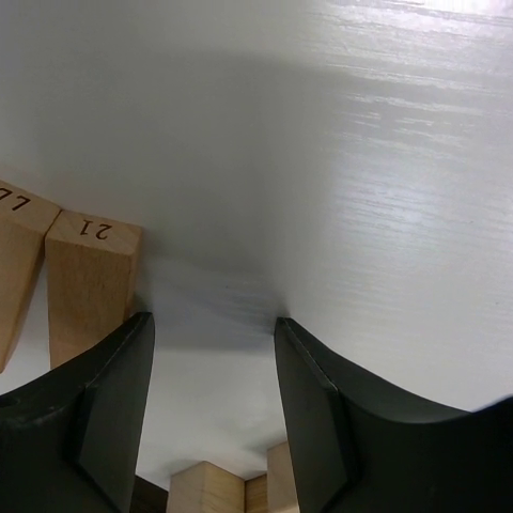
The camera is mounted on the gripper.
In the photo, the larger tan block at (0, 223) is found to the left of the gripper.
